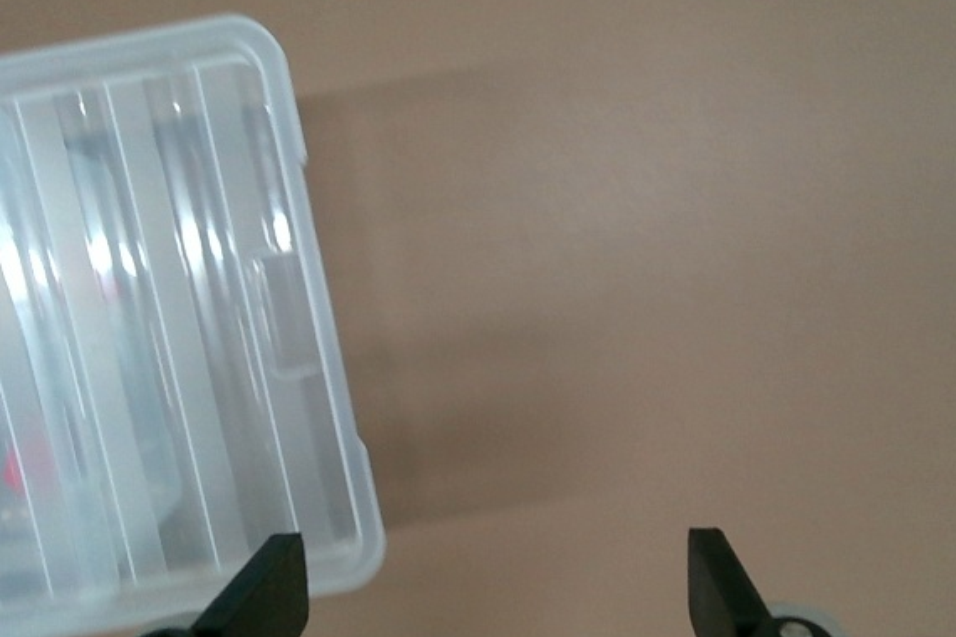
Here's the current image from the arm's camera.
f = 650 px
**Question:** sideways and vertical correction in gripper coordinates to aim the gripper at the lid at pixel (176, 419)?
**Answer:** 25.9cm to the left, then 6.3cm down

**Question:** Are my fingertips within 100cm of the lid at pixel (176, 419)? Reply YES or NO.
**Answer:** YES

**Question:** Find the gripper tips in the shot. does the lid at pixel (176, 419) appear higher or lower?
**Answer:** higher

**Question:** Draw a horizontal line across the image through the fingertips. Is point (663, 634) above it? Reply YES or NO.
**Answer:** NO

